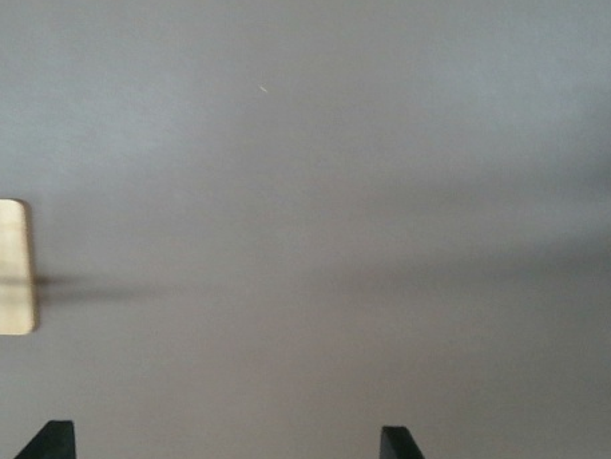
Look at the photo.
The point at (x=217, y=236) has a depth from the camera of 589 mm.
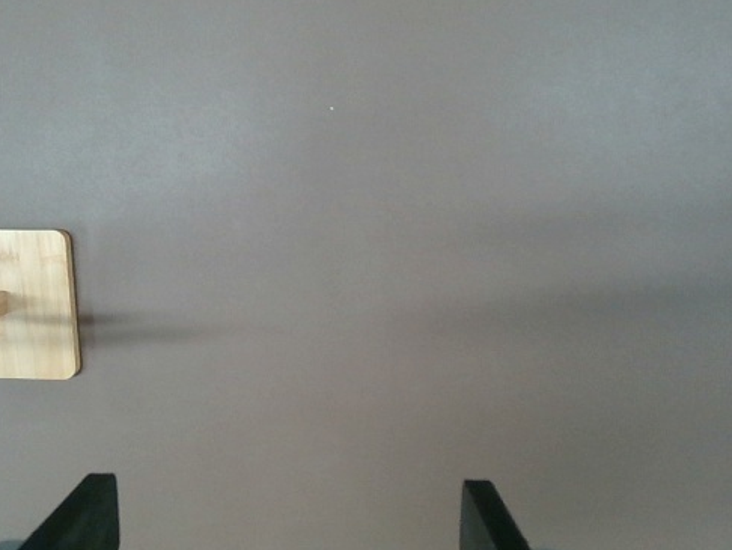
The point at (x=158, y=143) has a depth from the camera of 577 mm.
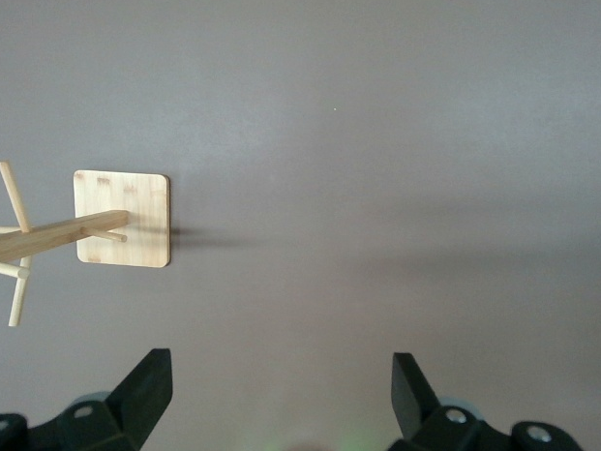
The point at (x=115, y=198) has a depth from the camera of 640 mm.
